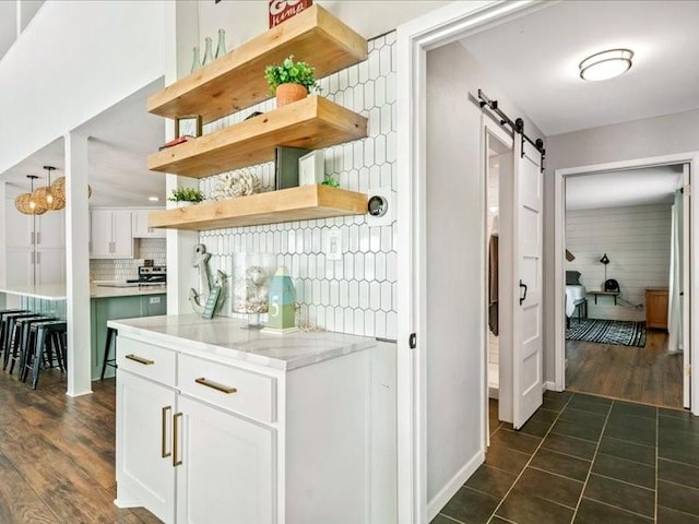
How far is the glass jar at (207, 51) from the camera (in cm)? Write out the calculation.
Opposite edges: (209, 37), (205, 64)
True size: about 14.3 cm
Size in the image = sqrt((209 - 205)^2 + (64 - 37)^2) = 27 px
Focal length: about 400 px
Distance = focal length * true size / size in the image = 400 * 14.3 / 27 = 211.9 cm
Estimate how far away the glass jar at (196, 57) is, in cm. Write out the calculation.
Opposite edges: (196, 46), (192, 72)
True size: about 13.9 cm
Size in the image = sqrt((196 - 192)^2 + (72 - 46)^2) = 26 px
Distance = focal length * true size / size in the image = 400 * 13.9 / 26 = 213.8 cm
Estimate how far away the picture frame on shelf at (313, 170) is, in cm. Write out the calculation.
Opposite edges: (312, 151), (312, 185)
True size: about 13.3 cm
Size in the image = 185 - 151 = 34 px
Distance = focal length * true size / size in the image = 400 * 13.3 / 34 = 156.5 cm
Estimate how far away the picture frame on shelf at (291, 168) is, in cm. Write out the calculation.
Opposite edges: (291, 147), (291, 187)
True size: about 16.8 cm
Size in the image = 187 - 147 = 40 px
Distance = focal length * true size / size in the image = 400 * 16.8 / 40 = 168.0 cm
